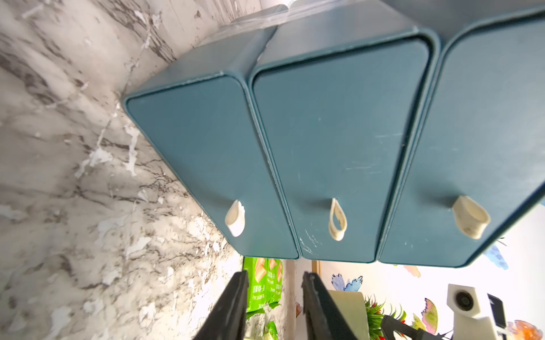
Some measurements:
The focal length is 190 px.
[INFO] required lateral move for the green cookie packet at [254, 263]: left
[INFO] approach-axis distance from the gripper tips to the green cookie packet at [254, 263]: 10 centimeters
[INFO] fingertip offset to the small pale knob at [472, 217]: right by 11 centimeters, up by 2 centimeters, forward by 2 centimeters
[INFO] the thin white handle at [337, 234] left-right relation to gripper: right
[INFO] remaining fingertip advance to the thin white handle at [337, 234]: 3 centimeters
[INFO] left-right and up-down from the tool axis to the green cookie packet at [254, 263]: left by 3 centimeters, down by 11 centimeters
